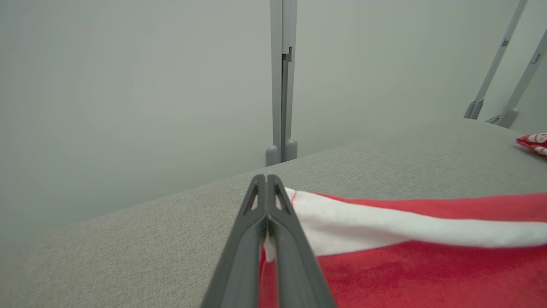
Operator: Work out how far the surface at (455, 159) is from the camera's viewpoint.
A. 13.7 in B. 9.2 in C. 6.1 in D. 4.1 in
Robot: A.
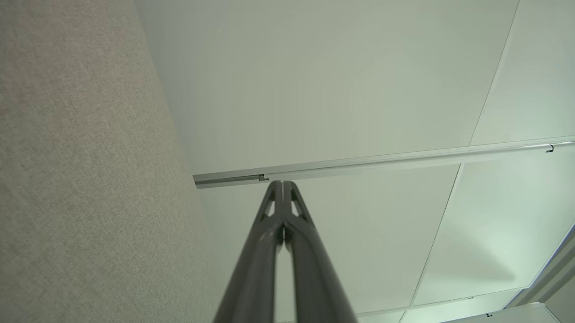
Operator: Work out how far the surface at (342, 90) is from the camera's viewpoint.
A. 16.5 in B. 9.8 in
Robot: A.
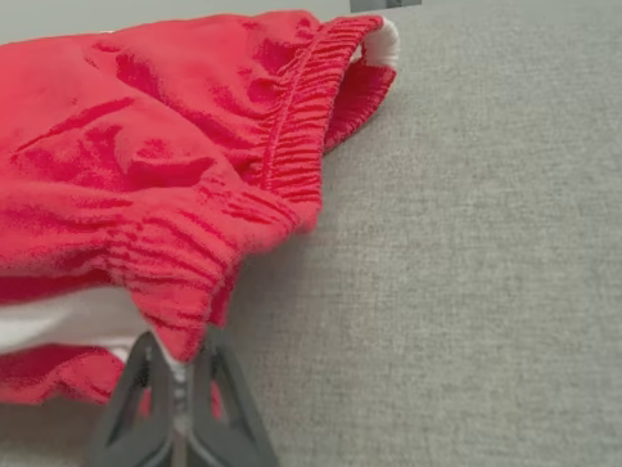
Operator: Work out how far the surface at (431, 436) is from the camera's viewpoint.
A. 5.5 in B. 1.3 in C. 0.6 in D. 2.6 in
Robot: A.
